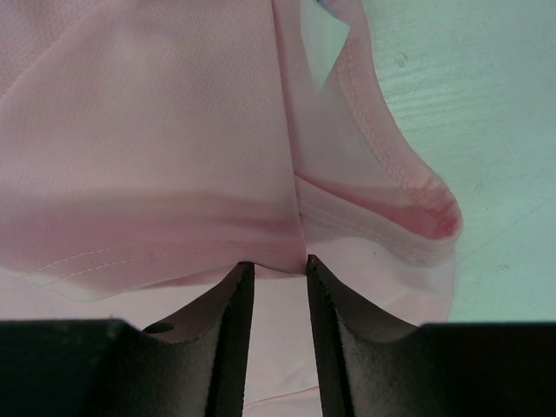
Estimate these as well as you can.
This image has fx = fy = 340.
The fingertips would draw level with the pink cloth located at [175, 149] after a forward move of 2.1 centimeters.
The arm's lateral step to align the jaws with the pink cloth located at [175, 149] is 4.1 centimeters to the left.
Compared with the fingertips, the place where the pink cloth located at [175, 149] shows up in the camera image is higher.
